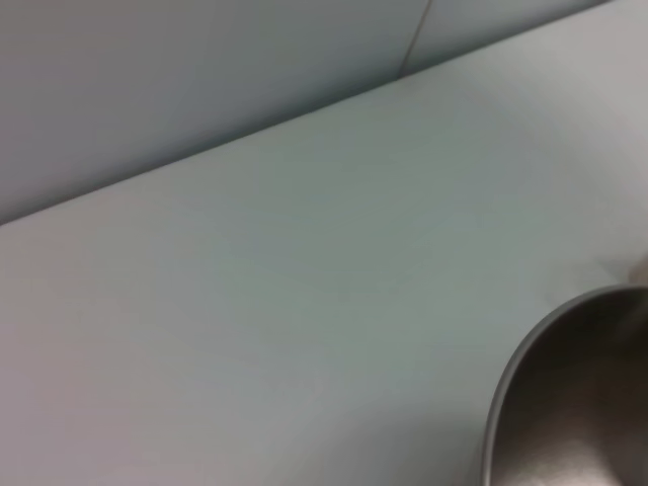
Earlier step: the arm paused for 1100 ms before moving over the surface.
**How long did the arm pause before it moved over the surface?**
It paused for 1100 ms.

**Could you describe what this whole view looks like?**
A plain, pale surface fills most of the view, with a light wall or panel running along its far side. A round, open metallic-looking container is partly visible in the lower right corner. The picture is a bit blurry and the surface is otherwise mostly bare.

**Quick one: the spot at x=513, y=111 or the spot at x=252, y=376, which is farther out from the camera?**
The spot at x=513, y=111.

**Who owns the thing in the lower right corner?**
Can't tell from the photo.

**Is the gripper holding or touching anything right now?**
No gripper fingers are clearly visible, so I can't tell whether it is holding anything.

